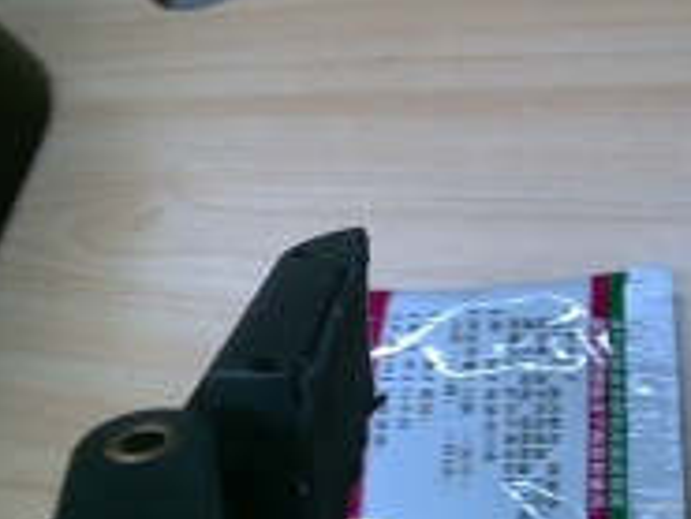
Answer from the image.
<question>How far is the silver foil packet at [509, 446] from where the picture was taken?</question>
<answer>It's 6.1 inches away.</answer>
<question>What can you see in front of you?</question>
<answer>I can see a printed foil packet on a wooden surface, black gripper parts and a dark object at the left edge.</answer>
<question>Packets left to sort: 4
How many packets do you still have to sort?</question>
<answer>I still have 4 packets left to sort.</answer>
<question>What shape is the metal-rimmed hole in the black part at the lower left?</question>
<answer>Round</answer>
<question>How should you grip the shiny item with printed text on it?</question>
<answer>Gently, without puncturing it</answer>
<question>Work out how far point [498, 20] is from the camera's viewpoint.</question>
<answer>Depth: 8.3 inches.</answer>
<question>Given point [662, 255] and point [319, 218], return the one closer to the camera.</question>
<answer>That's point [662, 255].</answer>
